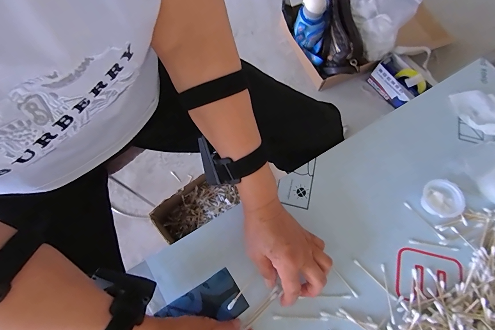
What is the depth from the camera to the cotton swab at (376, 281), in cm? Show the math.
Edges: (352, 259), (397, 300)
Real size across the line of sight ≈ 8.3 cm
Size in pixels = √((397 - 352)² + (300 - 259)²) = 61 px
Focal length ≈ 280 px
Distance = focal length × real size / size in pixels = 280 × 8.3 / 61 = 38.1 cm
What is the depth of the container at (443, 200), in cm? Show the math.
Edges: (420, 199), (465, 199)
Real size across the line of sight ≈ 6.6 cm
Size in pixels = 465 - 420 = 45 px
Distance = focal length × real size / size in pixels = 280 × 6.6 / 45 = 41.1 cm
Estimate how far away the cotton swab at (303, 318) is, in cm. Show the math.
Edges: (272, 317), (328, 318)
Real size across the line of sight ≈ 7.3 cm
Size in pixels = √((328 - 272)² + (318 - 317)²) = 56 px
Distance = focal length × real size / size in pixels = 280 × 7.3 / 56 = 36.5 cm
